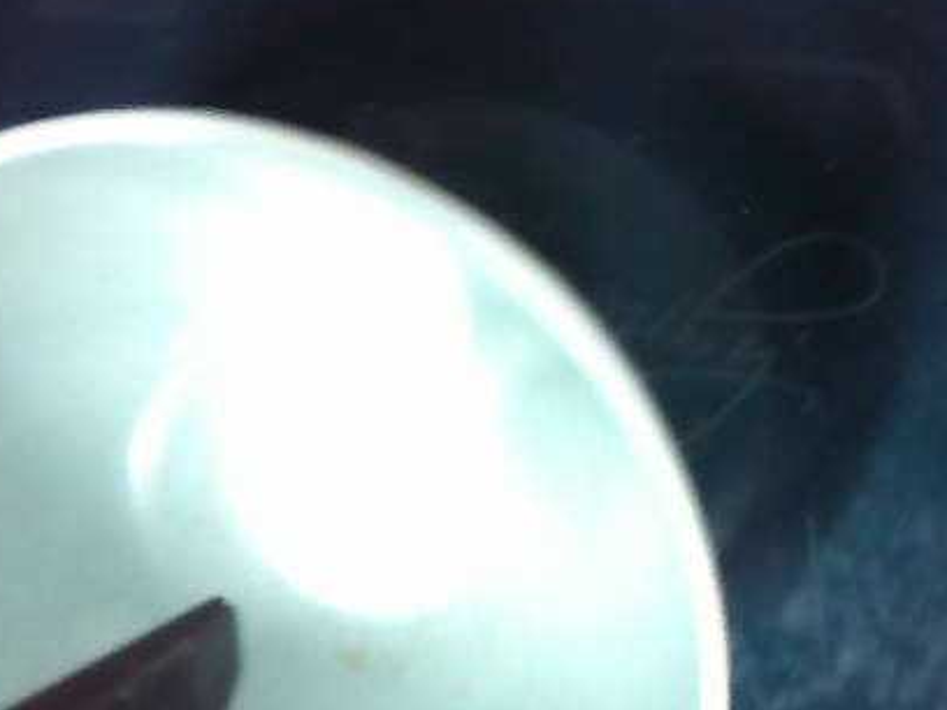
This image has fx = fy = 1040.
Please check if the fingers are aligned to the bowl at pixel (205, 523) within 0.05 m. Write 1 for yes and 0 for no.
0
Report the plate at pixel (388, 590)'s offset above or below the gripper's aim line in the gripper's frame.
Down: 0.025 m
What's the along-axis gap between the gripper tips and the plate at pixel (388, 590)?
0.047 m
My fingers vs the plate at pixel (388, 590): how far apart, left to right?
Left: 0.039 m
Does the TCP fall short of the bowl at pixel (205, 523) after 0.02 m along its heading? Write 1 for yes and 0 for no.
1
